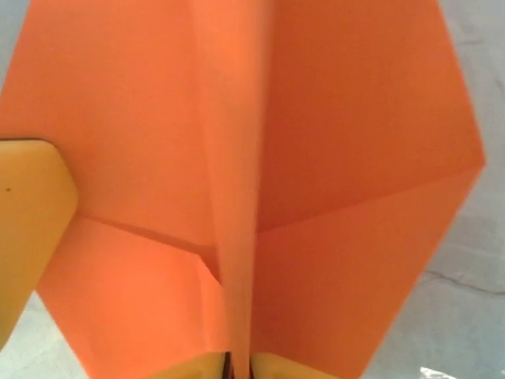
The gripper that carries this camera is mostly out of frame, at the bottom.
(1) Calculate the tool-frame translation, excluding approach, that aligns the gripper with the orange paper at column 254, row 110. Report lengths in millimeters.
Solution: right by 3mm, up by 51mm
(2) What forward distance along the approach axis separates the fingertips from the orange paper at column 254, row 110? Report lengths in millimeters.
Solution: 26mm
